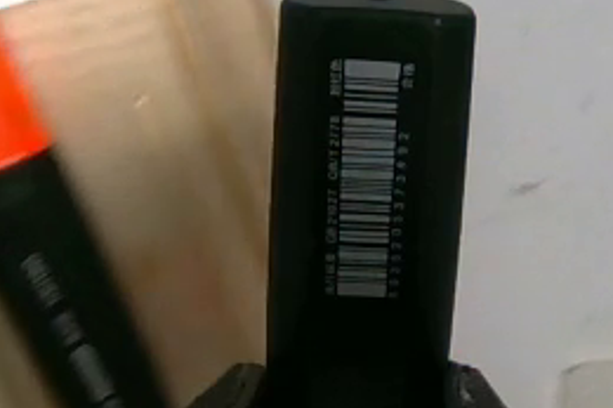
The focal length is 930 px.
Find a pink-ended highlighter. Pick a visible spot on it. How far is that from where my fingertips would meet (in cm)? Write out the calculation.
Where the fingertips would meet: at (354, 387), depth ≈ 14.9 cm
Pink-ended highlighter: at (376, 62), depth ≈ 11.5 cm
Forward = object depth - fingertip depth = 11.5 - 14.9 = -3.4 cm
Right of the fingertips ≈ 0.4 cm
Down from the fingertips ≈ -4.4 cm
Total distance = √(forward² + right² + down²) = √((-3.4)² + 0.4² + (-4.4)²) = 5.6 cm
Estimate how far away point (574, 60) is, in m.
0.261
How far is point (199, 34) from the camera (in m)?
0.226
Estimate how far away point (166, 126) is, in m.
0.227
